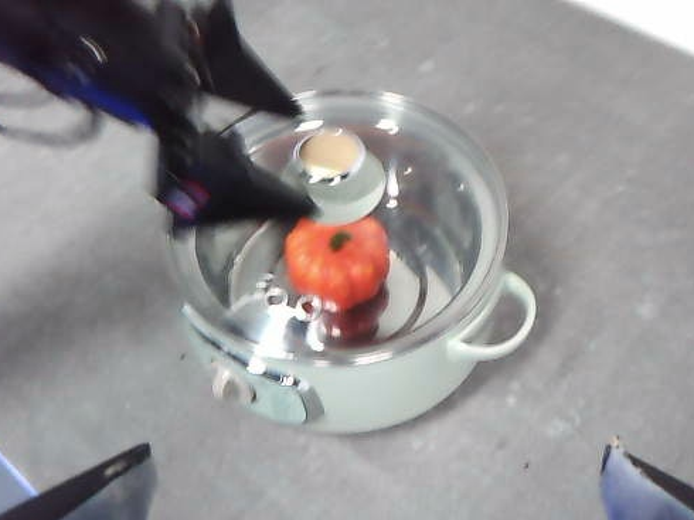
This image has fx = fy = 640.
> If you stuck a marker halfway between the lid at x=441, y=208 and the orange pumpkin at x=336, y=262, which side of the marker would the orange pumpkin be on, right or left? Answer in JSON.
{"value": "left"}
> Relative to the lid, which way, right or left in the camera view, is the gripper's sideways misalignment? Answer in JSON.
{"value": "left"}
